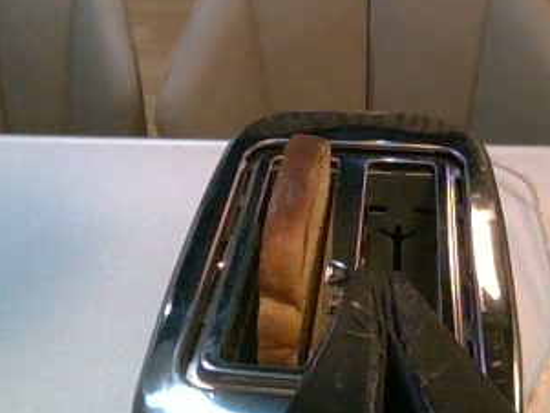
**Question:** Figure out the depth difference between point <527, 75> and the closer point <391, 390>
Give it in centimetres.
**Answer:** 71.6 centimetres.

**Question:** Figure out the depth difference between point <61, 2> and the closer point <433, 408>
Give it in centimetres.
**Answer:** 81.8 centimetres.

**Question:** Figure out the depth difference between point <391, 227> and the closer bread located at <291, 243>
Give it in centimetres.
**Answer:** 11.8 centimetres.

**Question:** Figure out the depth difference between point <291, 84> and the closer point <264, 174>
Give it in centimetres.
**Answer:** 48.3 centimetres.

**Question:** Measure how far point <433, 408> and the bread located at <291, 243> are from each other. Give it in centimetres.
**Answer:** 22.3 centimetres.

**Question:** How much distance lies between point <391, 390> and point <264, 174>, point to point, in centimetres?
**Answer:** 30.8 centimetres.

**Question:** What's the spatial distance between point <527, 75> and point <61, 2>, in centimetres?
**Answer:** 56.7 centimetres.

